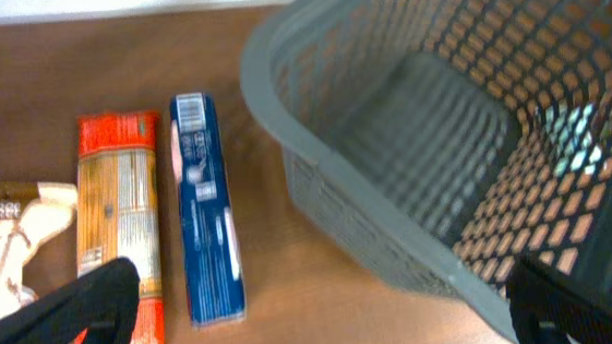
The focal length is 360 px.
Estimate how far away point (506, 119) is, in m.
0.589
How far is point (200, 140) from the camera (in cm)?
42.3
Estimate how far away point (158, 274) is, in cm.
39.9
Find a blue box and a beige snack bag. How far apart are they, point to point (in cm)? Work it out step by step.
Blue box: pixel (205, 216), depth: about 38.8 cm
Beige snack bag: pixel (13, 244), depth: about 38.3 cm
Gap in the image plane: about 21.1 cm
Depth gap = 38.8 - 38.3 = 0.5 cm
Straight-line distance = sqrt(gap in the image plane^2 + depth gap^2) = sqrt(21.1^2 + 0.5^2) = 21.1 cm
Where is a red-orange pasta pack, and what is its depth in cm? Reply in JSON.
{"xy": [117, 211], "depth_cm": 41.2}
